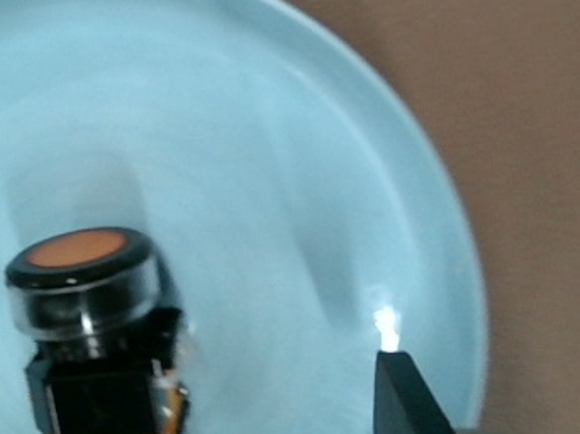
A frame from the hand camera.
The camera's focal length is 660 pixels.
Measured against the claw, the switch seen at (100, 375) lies left.
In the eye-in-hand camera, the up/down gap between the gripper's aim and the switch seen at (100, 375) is 1 cm up.
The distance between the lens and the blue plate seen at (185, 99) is 16 cm.
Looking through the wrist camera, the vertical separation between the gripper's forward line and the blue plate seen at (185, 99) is 7 cm up.
